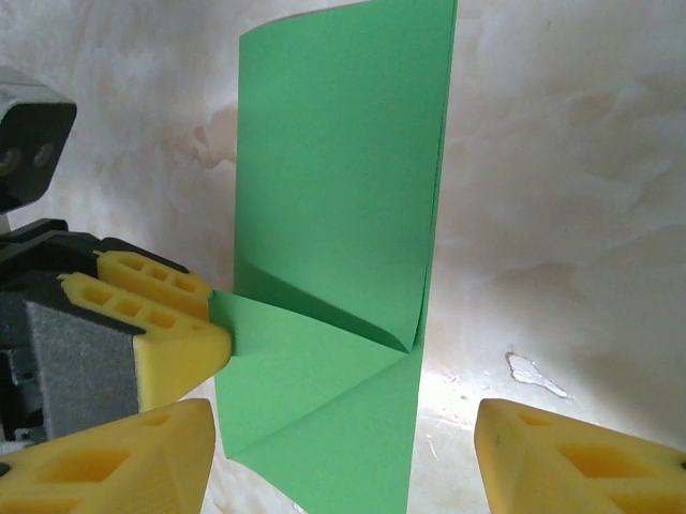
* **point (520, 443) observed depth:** 73 mm.
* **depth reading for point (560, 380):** 107 mm.
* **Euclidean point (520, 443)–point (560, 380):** 42 mm.
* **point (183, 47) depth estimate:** 208 mm.
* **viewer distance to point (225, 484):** 220 mm.
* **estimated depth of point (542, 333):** 109 mm.
